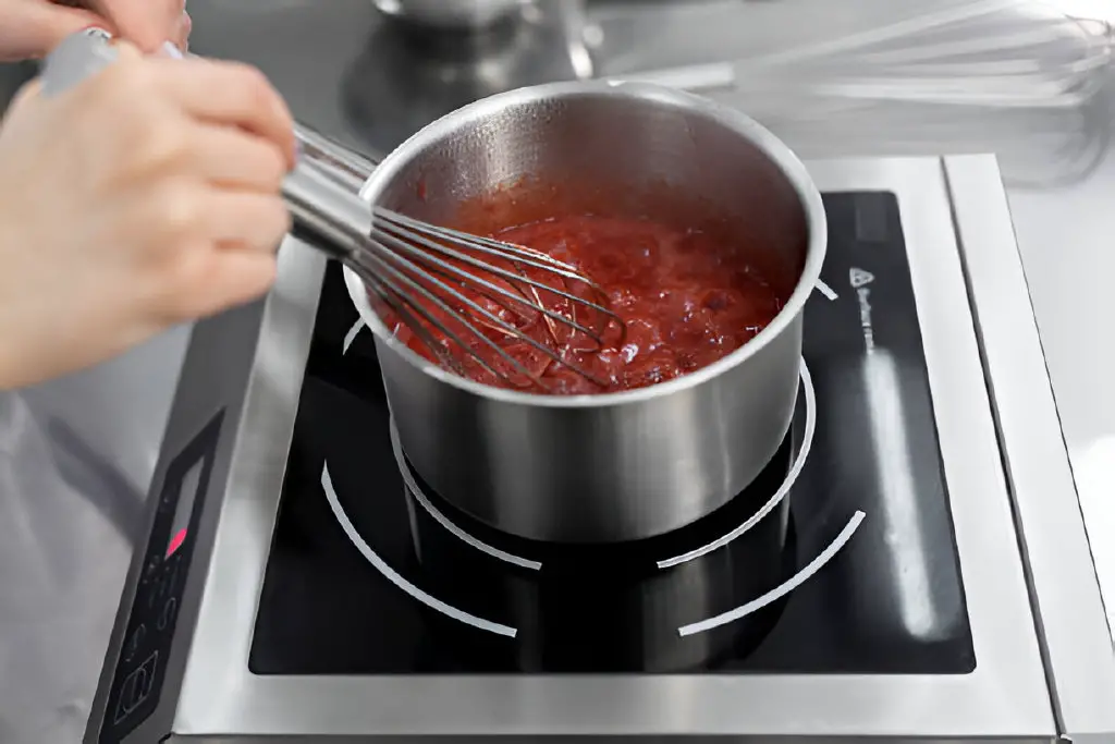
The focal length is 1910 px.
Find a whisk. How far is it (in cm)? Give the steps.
Pixel: (448, 273)
Edge pixels: (286, 183), (604, 380)
Size in pixels = sqrt((604 - 286)**2 + (380 - 183)**2) = 374 px
Real size ~ 14.2 cm
Depth = focal length * real size / size in pixels = 1910 * 14.2 / 374 = 72.5 cm
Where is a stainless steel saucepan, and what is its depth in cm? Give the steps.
Pixel: (578, 433)
Edge pixels: (94, 32), (774, 450)
Size in pixels = sqrt((774 - 94)**2 + (450 - 32)**2) = 798 px
Real size ~ 30.7 cm
Depth = focal length * real size / size in pixels = 1910 * 30.7 / 798 = 73.5 cm
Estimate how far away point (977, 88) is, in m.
0.996
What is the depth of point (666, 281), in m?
0.816
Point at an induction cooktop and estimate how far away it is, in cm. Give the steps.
Pixel: (661, 588)
Edge pixels: (266, 576), (940, 482)
Size in pixels = sqrt((940 - 266)**2 + (576 - 482)**2) = 681 px
Real size ~ 26.9 cm
Depth = focal length * real size / size in pixels = 1910 * 26.9 / 681 = 75.4 cm
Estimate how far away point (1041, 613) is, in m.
0.720
